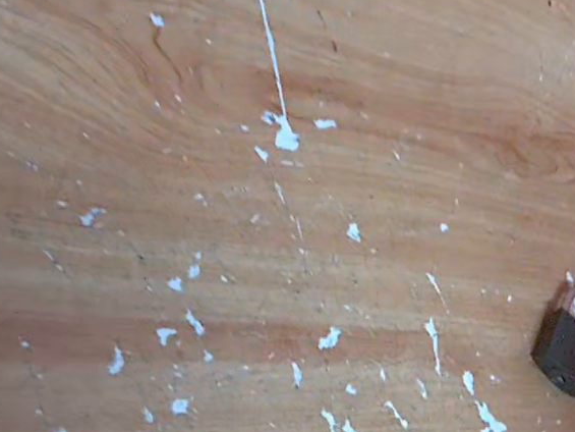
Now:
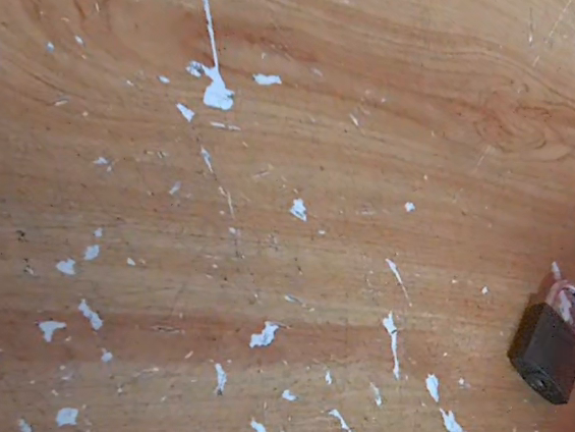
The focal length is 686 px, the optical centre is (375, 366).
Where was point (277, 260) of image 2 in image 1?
[338, 275]
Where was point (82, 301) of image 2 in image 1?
[188, 312]
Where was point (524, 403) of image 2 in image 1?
[547, 396]
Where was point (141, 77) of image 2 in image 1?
[227, 127]
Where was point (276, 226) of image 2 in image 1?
[336, 247]
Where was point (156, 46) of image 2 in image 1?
[237, 100]
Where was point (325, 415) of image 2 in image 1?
[381, 406]
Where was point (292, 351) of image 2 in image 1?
[352, 351]
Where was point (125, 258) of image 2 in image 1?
[220, 276]
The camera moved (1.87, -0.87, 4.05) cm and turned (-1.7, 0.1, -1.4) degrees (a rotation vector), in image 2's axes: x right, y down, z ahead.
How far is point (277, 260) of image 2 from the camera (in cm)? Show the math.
Same point in image 1: (338, 275)
Lens distortion: small, but non-square pixels can throw off triangulation
Estimated depth ≈ 23.3 cm
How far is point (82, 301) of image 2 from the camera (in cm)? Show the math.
Same point in image 1: (188, 312)
Lens distortion: small
With the camera's turn undone = (188, 312) rotated by (1.7, -0.1, 1.4) degrees = (188, 287)
Disparity in x = 188 - 82 = 106 px
Pixels from centre = 188 - 375 = -187 px
Depth = (focal length * move right - pixels from centre * move ahead) / disparity = (686 * 1.87 - (-187) * 4.05) / 106 = (1282.82 - (-757.35)) / 106 = 2040.17 / 106 = 19.2 cm
